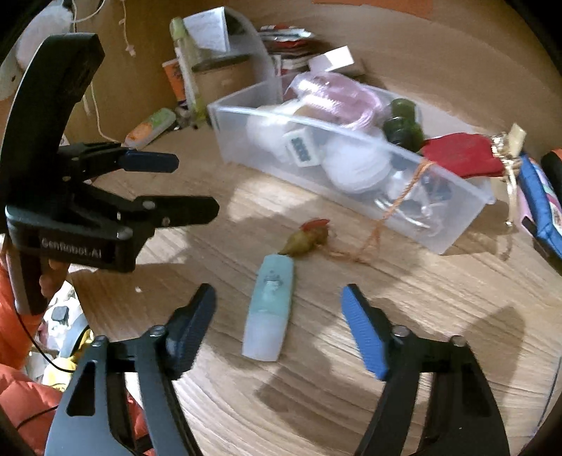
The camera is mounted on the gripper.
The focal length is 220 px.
Determine whether point (295, 254) is positioned farther from the camera than the pale blue tube at (269, 309). Answer: Yes
From where the camera is, is point (319, 126) the more distant one compared to point (316, 248)? Answer: No
distance point (454, 232) and the pale blue tube at (269, 309) Answer: roughly 146 mm
Check whether point (454, 232) lies at a greater depth than point (127, 235). Answer: Yes
What's the distance from my viewpoint to point (269, 240)? Answer: Point (269, 240) sits about 172 mm away.
So how far away from us is point (370, 316) in this picture? Answer: Approximately 82 mm.
How far is point (269, 240) from point (370, 316)? Answer: That's roughly 105 mm.
